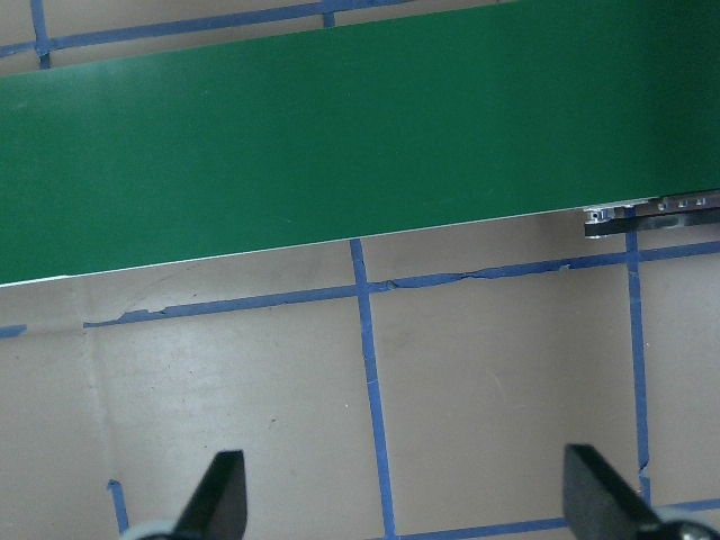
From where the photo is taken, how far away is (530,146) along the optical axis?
14.68 inches

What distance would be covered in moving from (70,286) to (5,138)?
13.8 cm

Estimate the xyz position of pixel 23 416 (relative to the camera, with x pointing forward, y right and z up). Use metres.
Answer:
(0.475, -0.310, -0.134)

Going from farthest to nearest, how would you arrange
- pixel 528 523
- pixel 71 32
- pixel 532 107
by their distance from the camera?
pixel 528 523 > pixel 71 32 > pixel 532 107

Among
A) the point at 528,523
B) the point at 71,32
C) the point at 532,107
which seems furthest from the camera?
the point at 528,523

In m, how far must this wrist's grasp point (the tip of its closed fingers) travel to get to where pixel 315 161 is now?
0.259

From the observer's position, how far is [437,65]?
0.369 metres

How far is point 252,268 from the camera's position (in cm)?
45.7

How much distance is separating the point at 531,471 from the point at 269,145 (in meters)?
0.367

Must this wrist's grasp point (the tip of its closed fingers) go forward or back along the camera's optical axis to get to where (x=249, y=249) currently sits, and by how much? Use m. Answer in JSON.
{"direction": "forward", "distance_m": 0.220}

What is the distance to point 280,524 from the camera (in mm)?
486

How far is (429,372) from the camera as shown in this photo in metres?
0.468

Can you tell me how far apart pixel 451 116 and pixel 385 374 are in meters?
0.228

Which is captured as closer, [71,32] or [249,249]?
[249,249]

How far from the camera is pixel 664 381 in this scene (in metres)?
0.468

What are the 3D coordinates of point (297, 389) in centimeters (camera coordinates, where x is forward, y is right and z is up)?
(47.1, -5.8, -10.8)

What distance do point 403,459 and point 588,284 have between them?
0.749 feet

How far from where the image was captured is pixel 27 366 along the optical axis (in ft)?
1.540

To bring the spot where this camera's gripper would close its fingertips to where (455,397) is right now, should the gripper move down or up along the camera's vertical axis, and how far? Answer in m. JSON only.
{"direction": "down", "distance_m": 0.057}

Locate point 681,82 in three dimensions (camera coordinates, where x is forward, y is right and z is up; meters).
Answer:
(0.370, 0.227, 0.133)

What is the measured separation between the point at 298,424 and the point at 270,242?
7.35 inches

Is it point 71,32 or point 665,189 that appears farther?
point 71,32

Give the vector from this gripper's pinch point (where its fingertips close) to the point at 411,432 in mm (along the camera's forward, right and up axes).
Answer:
(315, 33, -90)

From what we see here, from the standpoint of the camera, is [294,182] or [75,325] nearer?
[294,182]

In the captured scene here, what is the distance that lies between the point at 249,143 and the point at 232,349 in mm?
189

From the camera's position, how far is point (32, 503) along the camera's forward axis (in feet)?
1.593

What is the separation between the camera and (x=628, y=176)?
0.373 metres
